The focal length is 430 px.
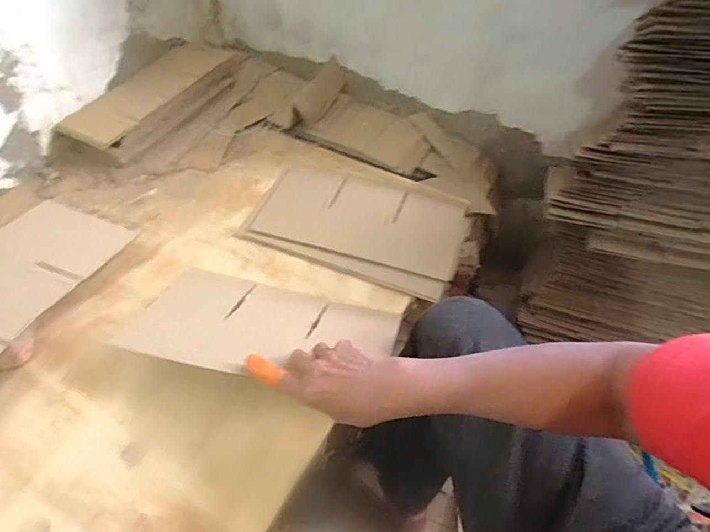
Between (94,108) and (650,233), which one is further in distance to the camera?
(94,108)

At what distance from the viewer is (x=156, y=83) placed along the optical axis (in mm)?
944

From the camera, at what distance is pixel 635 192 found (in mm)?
726

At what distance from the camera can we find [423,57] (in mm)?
958

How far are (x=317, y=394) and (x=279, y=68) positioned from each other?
934 millimetres

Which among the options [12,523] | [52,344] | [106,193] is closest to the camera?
[12,523]

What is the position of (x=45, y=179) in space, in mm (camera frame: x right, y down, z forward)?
(-586, -165, 822)

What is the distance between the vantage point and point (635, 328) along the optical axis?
897 mm

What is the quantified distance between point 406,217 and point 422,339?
324 millimetres

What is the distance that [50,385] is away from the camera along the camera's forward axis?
56.7cm

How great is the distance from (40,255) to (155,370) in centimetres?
25.9

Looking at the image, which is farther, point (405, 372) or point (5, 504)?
point (5, 504)

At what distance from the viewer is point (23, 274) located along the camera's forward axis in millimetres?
615

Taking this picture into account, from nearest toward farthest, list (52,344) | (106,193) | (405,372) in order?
(405,372)
(52,344)
(106,193)

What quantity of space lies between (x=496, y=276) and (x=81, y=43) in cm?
110.1

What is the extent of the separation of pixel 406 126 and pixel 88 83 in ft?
2.164

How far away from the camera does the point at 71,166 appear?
2.846 feet

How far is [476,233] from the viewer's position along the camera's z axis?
920mm

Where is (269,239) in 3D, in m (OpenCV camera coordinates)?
(-0.146, -0.046, 0.744)

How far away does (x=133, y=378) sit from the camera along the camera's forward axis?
570 millimetres

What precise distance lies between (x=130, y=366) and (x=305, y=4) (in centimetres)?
82.0

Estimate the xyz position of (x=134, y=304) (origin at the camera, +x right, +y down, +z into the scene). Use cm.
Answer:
(-33.6, 5.9, 66.3)

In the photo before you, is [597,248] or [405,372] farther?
[597,248]
